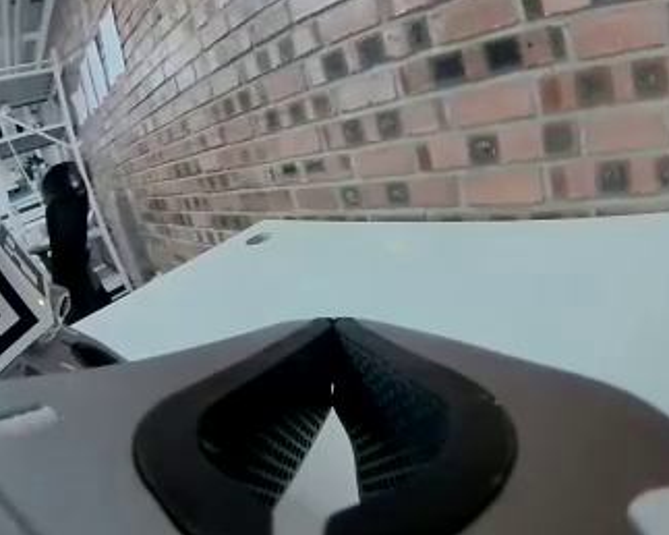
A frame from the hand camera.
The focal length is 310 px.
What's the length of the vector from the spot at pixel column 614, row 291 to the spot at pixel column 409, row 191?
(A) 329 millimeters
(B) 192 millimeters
A
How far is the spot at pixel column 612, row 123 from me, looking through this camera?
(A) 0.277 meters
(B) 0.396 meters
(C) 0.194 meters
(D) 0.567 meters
A
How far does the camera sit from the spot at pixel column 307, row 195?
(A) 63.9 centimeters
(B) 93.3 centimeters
A
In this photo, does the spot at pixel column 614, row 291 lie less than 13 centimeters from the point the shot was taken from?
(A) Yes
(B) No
B
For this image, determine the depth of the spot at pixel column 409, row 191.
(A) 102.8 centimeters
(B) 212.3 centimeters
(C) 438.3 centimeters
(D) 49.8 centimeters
D
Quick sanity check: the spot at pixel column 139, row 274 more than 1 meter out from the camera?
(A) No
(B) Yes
B
